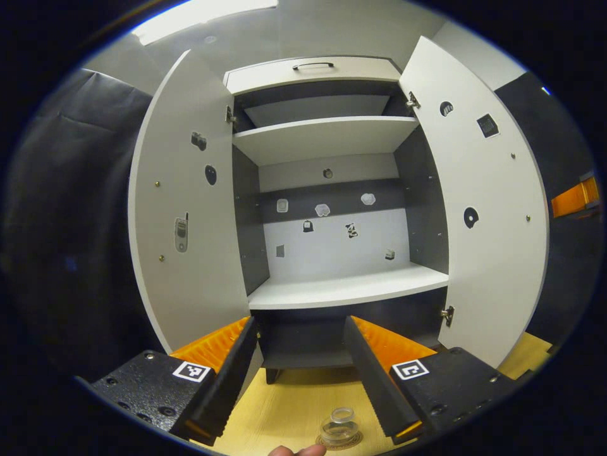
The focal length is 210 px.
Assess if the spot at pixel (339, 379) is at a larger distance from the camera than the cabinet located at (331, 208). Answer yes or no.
No
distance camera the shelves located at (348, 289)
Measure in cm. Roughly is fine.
Estimated at 45 cm.
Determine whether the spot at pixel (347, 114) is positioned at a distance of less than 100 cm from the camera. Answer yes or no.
Yes
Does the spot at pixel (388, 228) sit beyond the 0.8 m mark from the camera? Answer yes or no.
No
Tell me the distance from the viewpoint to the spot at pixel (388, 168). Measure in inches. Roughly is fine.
Looks like 25 in.
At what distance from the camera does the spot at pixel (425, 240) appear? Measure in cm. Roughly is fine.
Approximately 50 cm.
